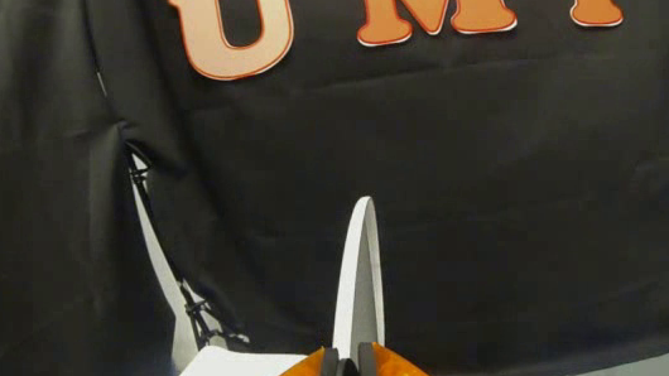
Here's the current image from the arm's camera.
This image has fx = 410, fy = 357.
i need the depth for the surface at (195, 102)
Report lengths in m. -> about 1.099 metres
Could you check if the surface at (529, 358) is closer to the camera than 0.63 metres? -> nope
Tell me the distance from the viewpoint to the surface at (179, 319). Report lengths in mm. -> about 1314 millimetres
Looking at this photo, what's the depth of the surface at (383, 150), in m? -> about 1.023 metres
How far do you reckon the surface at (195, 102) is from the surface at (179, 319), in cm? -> about 84.4 centimetres
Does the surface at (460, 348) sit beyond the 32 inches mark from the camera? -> yep
